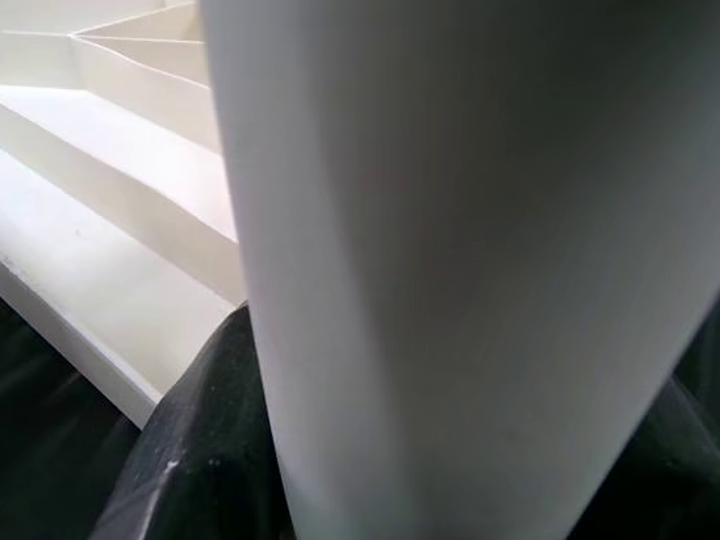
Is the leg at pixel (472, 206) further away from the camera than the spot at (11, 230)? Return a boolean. false
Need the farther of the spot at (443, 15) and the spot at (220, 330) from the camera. the spot at (220, 330)
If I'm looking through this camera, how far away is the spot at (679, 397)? 6.4 centimetres
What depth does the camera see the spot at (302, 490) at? 6.1 centimetres
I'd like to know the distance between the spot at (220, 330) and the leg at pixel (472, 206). 4.2 centimetres
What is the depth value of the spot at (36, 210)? 22.4 centimetres
